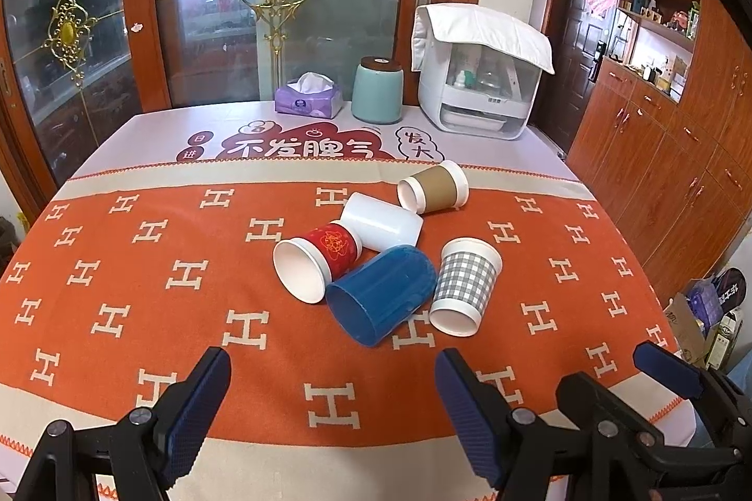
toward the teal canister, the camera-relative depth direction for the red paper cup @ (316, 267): farther
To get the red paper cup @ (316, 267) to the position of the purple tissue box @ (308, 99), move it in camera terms 42 mm left, 369 mm up and 343 mm forward.
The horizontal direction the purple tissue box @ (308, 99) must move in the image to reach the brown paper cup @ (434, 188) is right.
